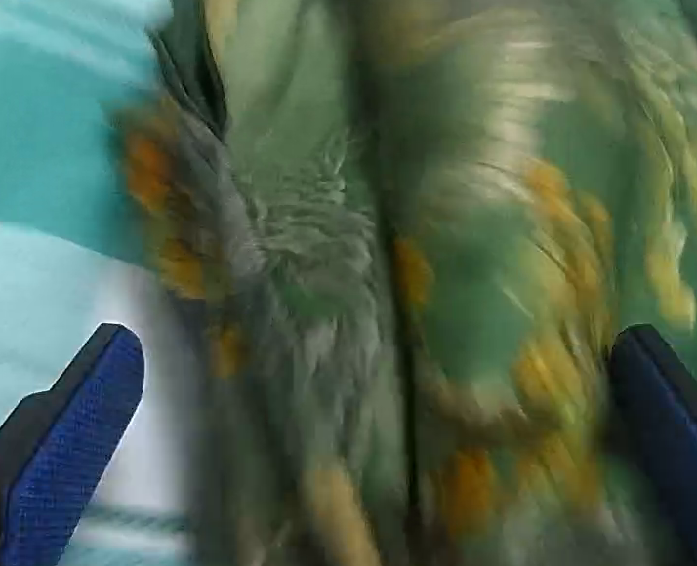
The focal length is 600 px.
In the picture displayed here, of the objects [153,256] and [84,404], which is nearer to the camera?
[84,404]

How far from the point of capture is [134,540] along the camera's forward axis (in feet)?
0.379

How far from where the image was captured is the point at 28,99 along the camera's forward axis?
0.483 ft

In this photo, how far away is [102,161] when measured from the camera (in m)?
0.150

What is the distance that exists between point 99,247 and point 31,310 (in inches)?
0.95

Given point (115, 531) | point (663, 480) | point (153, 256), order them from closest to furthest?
point (663, 480), point (115, 531), point (153, 256)

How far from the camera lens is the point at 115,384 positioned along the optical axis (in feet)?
0.343

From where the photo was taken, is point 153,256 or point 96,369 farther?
point 153,256

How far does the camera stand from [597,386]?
101 millimetres

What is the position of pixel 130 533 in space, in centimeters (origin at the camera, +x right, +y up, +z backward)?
(-4.6, -5.5, -11.6)

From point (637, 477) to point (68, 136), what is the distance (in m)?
0.156

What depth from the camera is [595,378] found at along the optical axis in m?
0.101

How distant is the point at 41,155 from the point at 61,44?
0.137 feet

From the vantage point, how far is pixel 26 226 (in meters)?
0.135

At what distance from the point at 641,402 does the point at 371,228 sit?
58mm

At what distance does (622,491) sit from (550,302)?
0.037m

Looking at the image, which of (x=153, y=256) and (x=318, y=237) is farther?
(x=153, y=256)

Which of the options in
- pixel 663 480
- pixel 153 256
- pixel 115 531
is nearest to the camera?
pixel 663 480

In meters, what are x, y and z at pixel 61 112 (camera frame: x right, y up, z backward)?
(-0.081, 0.044, -0.150)

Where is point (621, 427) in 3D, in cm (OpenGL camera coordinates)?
(4.9, -2.8, -10.0)

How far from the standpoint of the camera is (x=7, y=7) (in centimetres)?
15.4

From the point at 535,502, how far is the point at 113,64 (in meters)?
0.160

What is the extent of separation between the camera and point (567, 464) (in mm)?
94
